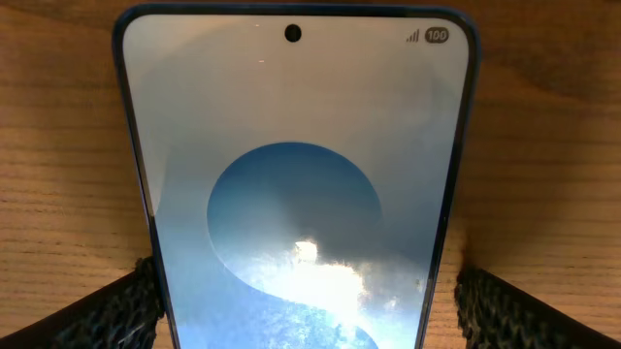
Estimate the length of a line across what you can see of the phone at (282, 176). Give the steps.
Physical size ≈ 7.8 cm
Endpoints: (140, 176), (455, 176)
Size in pixels = 455 − 140 = 315 px
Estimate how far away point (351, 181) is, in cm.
7.8
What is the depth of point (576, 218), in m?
0.086
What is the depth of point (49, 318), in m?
0.062
